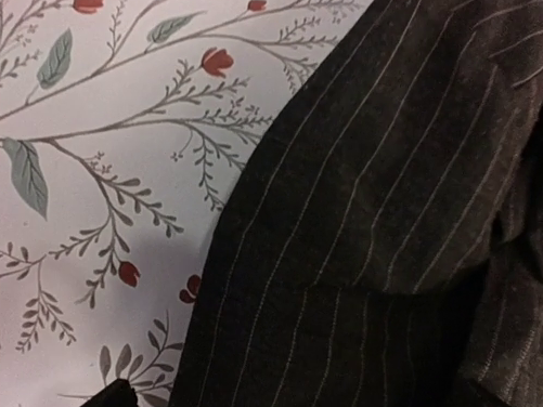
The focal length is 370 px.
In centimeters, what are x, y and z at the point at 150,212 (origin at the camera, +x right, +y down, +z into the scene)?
(-5.0, 0.4, 14.7)

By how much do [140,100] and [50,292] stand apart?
0.090 m

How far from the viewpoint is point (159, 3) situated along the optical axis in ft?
0.521

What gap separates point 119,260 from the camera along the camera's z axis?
0.141 meters

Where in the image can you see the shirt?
(383, 244)

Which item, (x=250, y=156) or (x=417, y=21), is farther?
(x=250, y=156)

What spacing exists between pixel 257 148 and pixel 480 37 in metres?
0.099

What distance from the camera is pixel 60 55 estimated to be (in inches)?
5.62

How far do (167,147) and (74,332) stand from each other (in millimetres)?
88

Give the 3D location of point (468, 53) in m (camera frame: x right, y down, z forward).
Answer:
(0.060, -0.047, 0.097)

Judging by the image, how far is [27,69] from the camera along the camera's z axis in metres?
0.138

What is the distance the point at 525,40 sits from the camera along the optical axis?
0.084 meters

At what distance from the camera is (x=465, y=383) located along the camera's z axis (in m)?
0.082

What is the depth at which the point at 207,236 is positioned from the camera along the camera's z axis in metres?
0.153

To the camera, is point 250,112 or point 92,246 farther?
point 250,112

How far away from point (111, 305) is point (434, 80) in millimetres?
144

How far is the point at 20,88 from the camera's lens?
0.136 m

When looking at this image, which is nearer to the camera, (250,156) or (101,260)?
(101,260)
